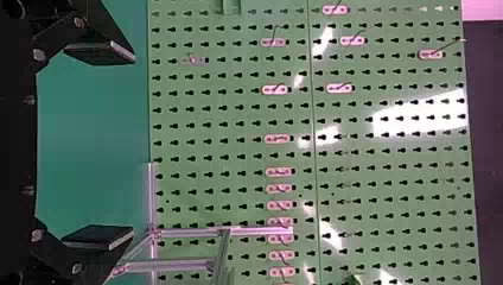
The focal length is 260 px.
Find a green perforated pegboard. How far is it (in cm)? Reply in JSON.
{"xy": [376, 154], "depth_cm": 77.4}
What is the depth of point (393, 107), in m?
0.782
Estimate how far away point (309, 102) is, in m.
0.770
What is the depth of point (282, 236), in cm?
75.3
